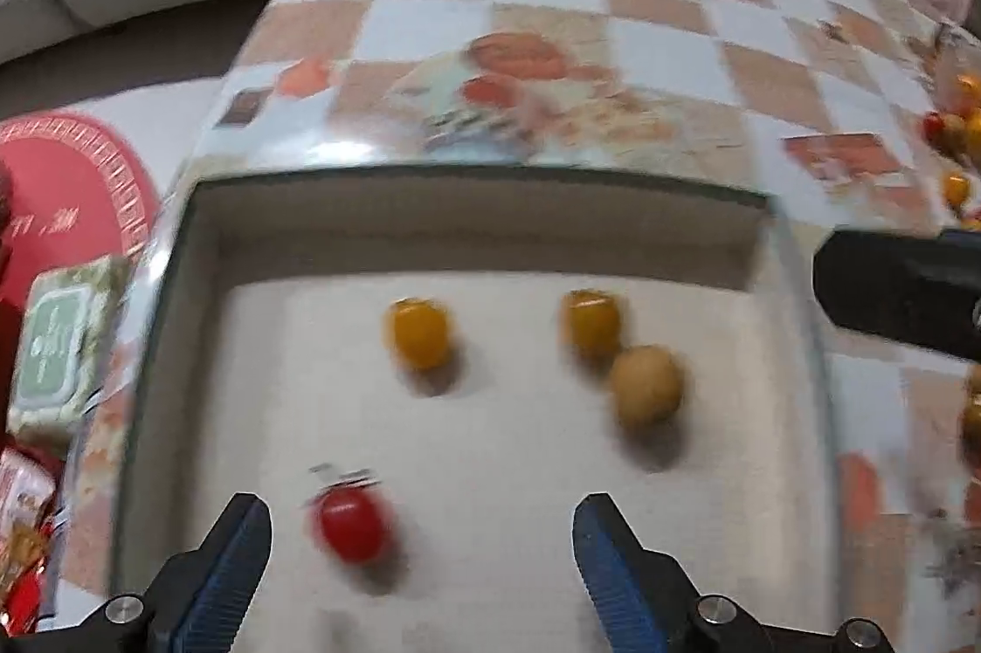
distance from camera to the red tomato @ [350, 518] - 13.9 centimetres
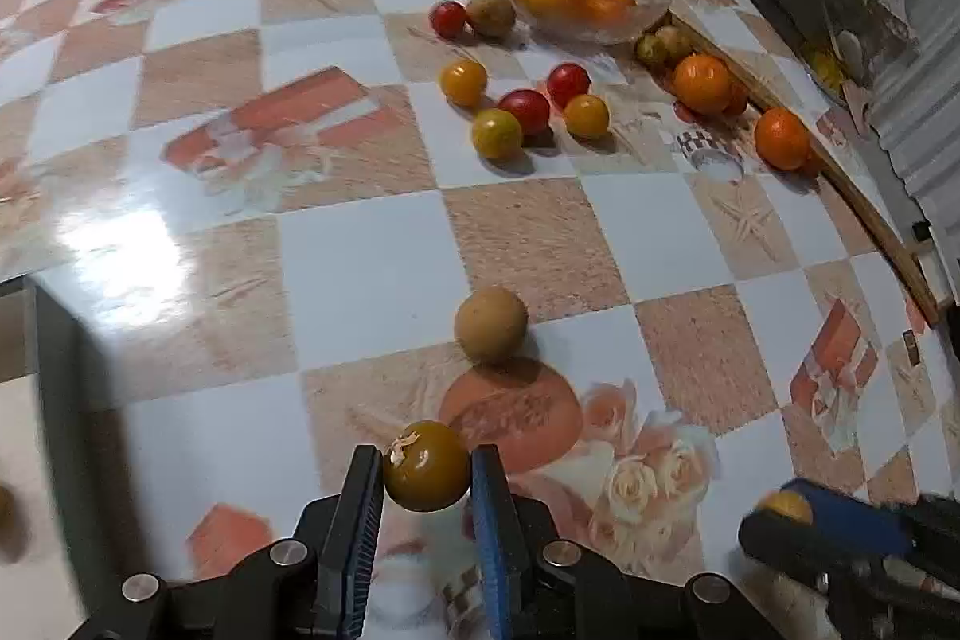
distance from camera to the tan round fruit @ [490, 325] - 15.4 centimetres
